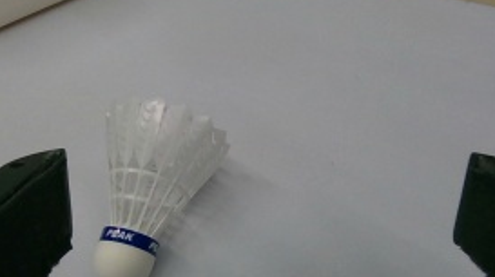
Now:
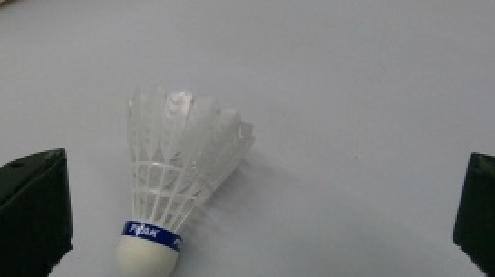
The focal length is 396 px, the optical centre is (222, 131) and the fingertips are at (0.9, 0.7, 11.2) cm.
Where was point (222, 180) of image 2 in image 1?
[198, 186]
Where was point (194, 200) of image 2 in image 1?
[170, 205]
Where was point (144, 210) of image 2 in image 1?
[120, 216]
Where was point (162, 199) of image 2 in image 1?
[138, 204]
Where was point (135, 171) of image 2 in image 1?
[112, 178]
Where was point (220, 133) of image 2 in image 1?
[193, 138]
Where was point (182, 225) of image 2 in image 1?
[158, 230]
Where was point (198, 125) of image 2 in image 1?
[171, 132]
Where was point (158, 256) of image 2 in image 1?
[135, 259]
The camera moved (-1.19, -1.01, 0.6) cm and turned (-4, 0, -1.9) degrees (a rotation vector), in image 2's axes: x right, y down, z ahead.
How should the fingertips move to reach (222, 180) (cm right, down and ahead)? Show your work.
Same point in image 1: (198, 186)
Lens distortion: small
Corrected for the turn = (198, 186) rotated by (4, 0, 1.9) degrees = (197, 157)
Parallax in x = 197 - 222 = -25 px
Pixels from centre = 197 - 222 = -25 px
Depth = (focal length · move right - pixels from centre · move ahead) / parallax = (396 · (-1.19) - (-25) · 0.6) / (-25) = (-471.24 - (-15)) / (-25) = -456.24 / (-25) = 18.2 cm
Right of the camera = (x - centre x) · depth / focal length = (222 - 222) · 18.2 / 396 = 0.0 cm
Down from the camera = (y - centre y) · depth / focal length = (180 - 131) · 18.2 / 396 = 2.3 cm
Offset = (right, down, depth) - fingertips = (0.0, 2.3, 18.2) - (0.9, 0.7, 11.2) = (-0.9, 1.6, 7.0) cm
Between the fingers? no
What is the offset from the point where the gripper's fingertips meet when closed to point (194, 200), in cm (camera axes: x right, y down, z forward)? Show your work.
Same point in image 1: (170, 205)
Lens distortion: small
Corrected for the turn = (170, 205) rotated by (4, 0, 1.9) degrees = (169, 175)
Parallax in x = 169 - 194 = -25 px
Pixels from centre = 169 - 222 = -53 px
Depth = (focal length · move right - pixels from centre · move ahead) / parallax = (396 · (-1.19) - (-53) · 0.6) / (-25) = (-471.24 - (-31.8)) / (-25) = -439.44 / (-25) = 17.6 cm
Right of the camera = (x - centre x) · depth / focal length = (194 - 222) · 17.6 / 396 = -1.2 cm
Down from the camera = (y - centre y) · depth / focal length = (200 - 131) · 17.6 / 396 = 3.1 cm
Offset = (right, down, depth) - fingertips = (-1.2, 3.1, 17.6) - (0.9, 0.7, 11.2) = (-2.1, 2.4, 6.4) cm
Between the fingers? no
